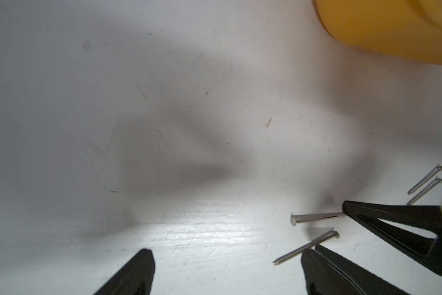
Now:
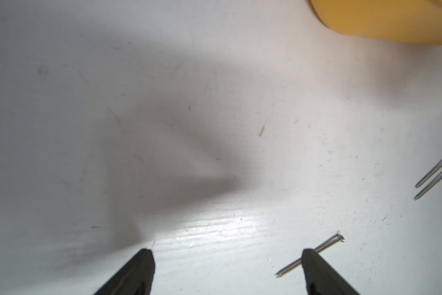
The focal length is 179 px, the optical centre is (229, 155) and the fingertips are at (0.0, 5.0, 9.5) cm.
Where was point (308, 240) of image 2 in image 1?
[305, 232]
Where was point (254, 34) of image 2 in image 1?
[266, 35]
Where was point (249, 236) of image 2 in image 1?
[250, 221]
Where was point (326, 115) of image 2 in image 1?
[327, 115]
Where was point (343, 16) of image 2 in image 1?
[346, 26]
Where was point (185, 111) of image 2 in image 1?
[203, 96]
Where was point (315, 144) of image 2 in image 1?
[316, 141]
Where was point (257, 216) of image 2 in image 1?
[259, 202]
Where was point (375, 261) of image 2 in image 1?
[368, 263]
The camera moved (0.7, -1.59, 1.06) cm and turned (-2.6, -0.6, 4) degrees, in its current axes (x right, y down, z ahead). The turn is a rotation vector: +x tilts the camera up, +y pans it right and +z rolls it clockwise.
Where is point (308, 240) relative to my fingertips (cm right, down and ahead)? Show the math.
In image 1: (305, 232)
Lens distortion: small
Corrected for the turn = (305, 232) rotated by (2.6, 0.6, -4) degrees = (311, 217)
Parallax in y = 217 − 240 = -23 px
Pixels from centre = 217 − 155 = 62 px
Depth = (focal length × move down − pixels from centre × move ahead) ÷ parallax = (179 × (-1.59) − 62 × 1.06) ÷ (-23) = (-284.61 − 65.72) ÷ (-23) = -350.33 ÷ (-23) = 15.2 cm
Right of the camera ≈ 6.7 cm
Down from the camera ≈ 6.8 cm
From the fingertips = (right, down, depth) − fingertips = (6.7, 6.8, 15.2) − (0.0, 5.0, 9.5) = (6.7, 1.8, 5.7) cm
Between the fingers? no
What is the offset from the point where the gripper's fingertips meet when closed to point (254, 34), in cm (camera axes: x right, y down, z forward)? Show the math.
In image 1: (266, 35)
Lens distortion: small, but non-square pixels can throw off triangulation
Estimated depth ≈ 11.2 cm
Right of the camera ≈ 1.5 cm
Down from the camera ≈ -7.1 cm
From the fingertips = (right, down, depth) − fingertips = (1.5, -7.1, 11.2) − (0.0, 5.0, 9.5) = (1.5, -12.1, 1.7) cm
Between the fingers? no
